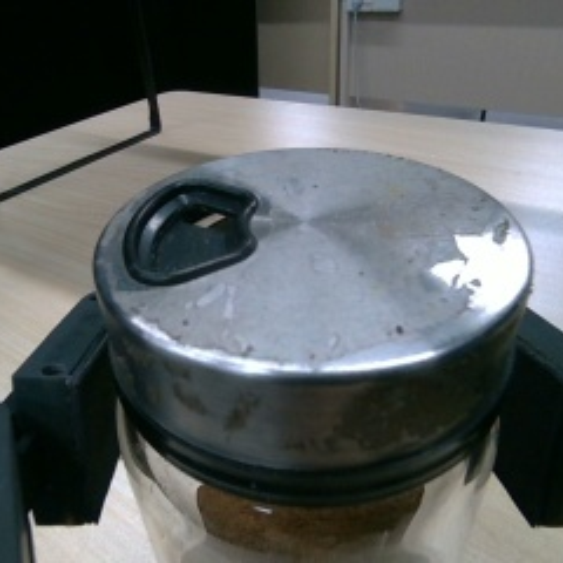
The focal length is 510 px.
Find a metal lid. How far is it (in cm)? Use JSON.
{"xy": [313, 320], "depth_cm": 5.7}
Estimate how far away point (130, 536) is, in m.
0.170
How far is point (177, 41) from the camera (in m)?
1.445
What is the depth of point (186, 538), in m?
0.072
